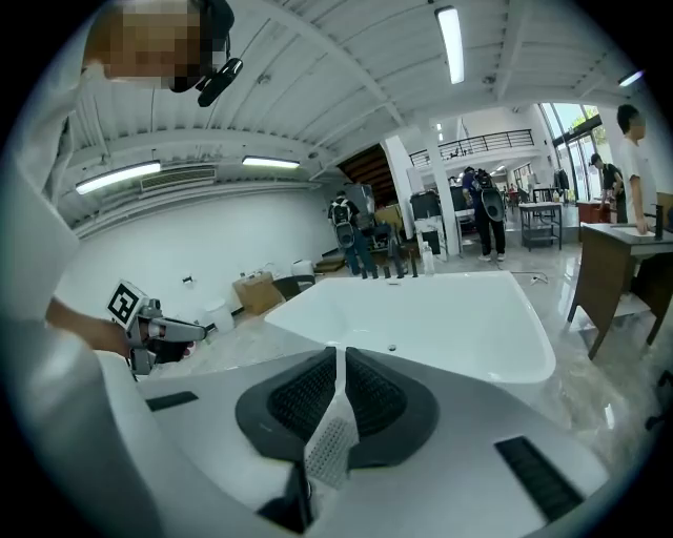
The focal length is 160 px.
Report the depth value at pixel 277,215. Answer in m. 3.775 m.
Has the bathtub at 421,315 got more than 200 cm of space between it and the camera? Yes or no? No.
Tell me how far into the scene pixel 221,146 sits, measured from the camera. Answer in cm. 172.2 cm.
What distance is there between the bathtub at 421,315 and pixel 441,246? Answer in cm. 191.3 cm.
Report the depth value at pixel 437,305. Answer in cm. 89.8 cm.
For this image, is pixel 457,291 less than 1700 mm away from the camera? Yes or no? Yes.
